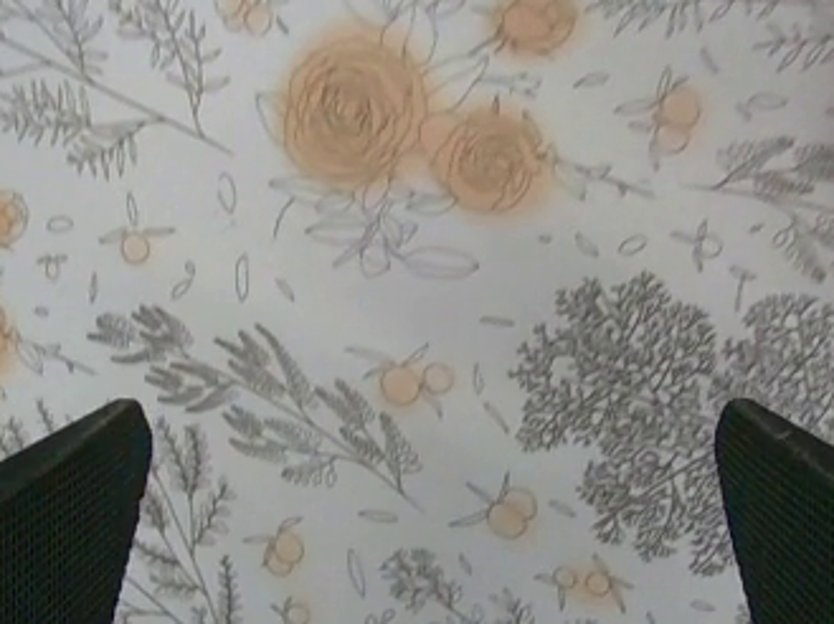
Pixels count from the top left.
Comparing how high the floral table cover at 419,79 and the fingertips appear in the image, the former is higher.
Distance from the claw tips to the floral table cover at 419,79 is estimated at 5.8 inches.
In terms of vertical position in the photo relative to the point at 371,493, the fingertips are further up.
